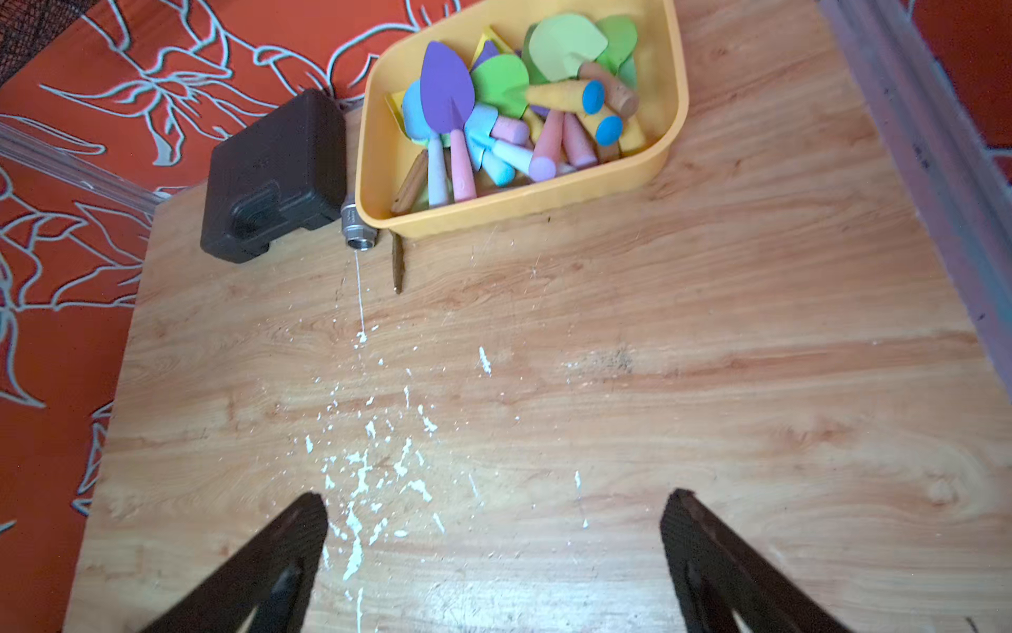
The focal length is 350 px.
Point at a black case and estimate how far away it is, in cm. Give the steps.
Location: (279, 172)
Endpoints: (205, 208), (345, 144)
Apparent size = sqrt((345 - 205)^2 + (208 - 144)^2) = 154 px
Real size ≈ 23.9 cm
Depth = focal length * real size / apparent size = 350 * 23.9 / 154 = 54.3 cm
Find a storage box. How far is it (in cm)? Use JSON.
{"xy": [388, 152], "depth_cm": 48.0}
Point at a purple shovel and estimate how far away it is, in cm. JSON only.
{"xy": [448, 88], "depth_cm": 43.8}
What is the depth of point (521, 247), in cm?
39.8
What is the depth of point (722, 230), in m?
0.321
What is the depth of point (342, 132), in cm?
57.1
